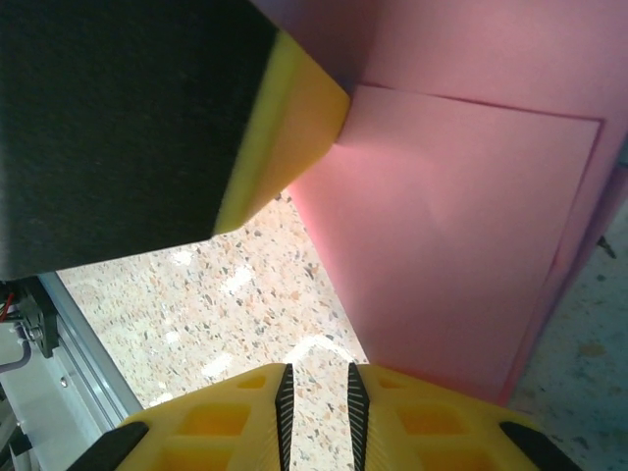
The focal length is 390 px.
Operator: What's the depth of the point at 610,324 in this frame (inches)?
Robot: The distance from the camera to the point at 610,324 is 2.6 in.
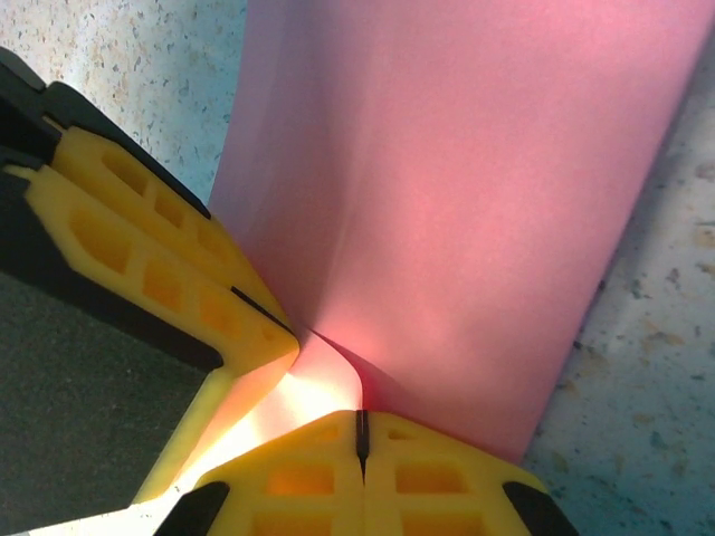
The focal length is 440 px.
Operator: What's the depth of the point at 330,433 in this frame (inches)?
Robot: The distance from the camera to the point at 330,433 is 3.1 in.
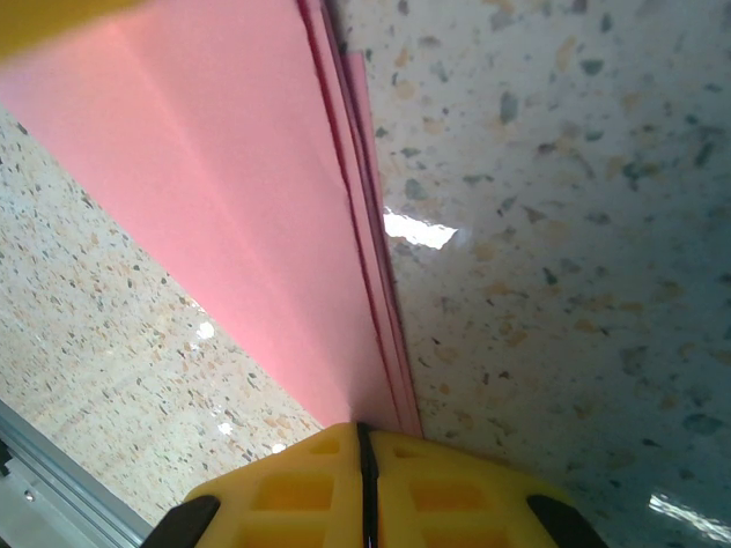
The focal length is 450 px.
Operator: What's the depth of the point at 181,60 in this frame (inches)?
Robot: The distance from the camera to the point at 181,60 is 2.8 in.
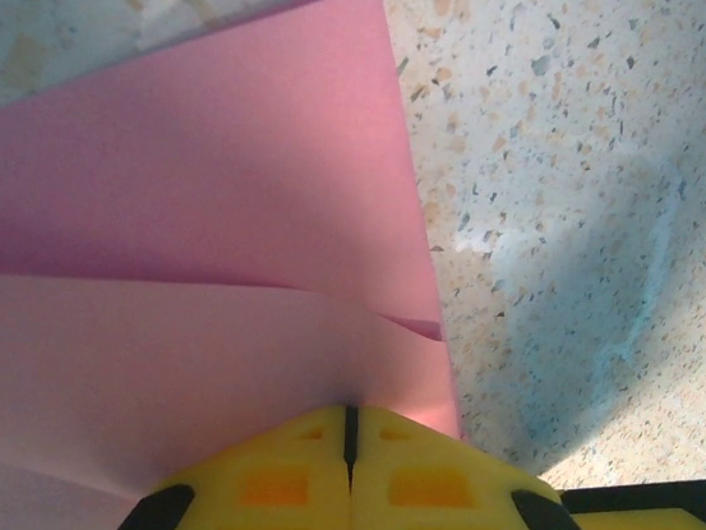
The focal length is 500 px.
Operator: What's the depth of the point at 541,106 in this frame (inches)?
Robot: The distance from the camera to the point at 541,106 is 3.6 in.
